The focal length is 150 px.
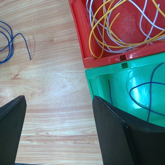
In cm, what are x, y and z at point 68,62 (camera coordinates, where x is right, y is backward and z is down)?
(-2.6, -27.8, -3.7)

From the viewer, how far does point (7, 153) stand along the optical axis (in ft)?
0.303

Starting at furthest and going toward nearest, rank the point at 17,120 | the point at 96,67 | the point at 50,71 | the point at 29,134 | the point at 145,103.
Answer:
1. the point at 29,134
2. the point at 50,71
3. the point at 145,103
4. the point at 96,67
5. the point at 17,120

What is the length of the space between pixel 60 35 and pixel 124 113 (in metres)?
0.214

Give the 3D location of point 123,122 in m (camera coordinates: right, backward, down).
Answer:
(0.021, -0.083, 0.021)

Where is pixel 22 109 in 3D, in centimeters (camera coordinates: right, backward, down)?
(-5.5, -12.8, 2.5)

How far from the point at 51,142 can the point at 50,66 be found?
161mm

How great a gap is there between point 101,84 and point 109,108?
0.402ft

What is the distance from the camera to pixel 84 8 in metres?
0.220

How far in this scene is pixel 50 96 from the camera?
29.3 cm

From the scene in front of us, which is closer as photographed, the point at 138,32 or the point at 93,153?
the point at 138,32

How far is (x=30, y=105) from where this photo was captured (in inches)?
11.98

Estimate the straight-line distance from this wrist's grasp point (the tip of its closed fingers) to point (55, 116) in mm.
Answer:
163

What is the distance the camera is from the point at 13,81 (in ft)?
0.995

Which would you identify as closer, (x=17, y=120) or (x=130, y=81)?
(x=17, y=120)

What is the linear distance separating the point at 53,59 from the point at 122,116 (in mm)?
216

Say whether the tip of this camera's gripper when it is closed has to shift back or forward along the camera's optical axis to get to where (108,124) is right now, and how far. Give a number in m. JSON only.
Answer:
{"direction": "back", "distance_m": 0.043}

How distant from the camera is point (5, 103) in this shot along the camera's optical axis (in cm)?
31.5

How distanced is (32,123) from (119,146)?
26.3 cm

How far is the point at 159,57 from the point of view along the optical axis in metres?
0.178

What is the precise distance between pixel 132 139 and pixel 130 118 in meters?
0.021

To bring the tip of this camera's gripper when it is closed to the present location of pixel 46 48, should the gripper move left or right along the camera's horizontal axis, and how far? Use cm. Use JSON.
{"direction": "left", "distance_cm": 4.7}

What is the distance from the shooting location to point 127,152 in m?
0.076

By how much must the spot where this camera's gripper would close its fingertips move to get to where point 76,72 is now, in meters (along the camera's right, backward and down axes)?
(0.012, -0.131, -0.035)

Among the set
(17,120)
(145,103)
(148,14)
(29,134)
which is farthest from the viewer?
(29,134)

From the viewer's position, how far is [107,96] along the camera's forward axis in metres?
0.245

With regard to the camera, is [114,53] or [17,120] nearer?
[17,120]
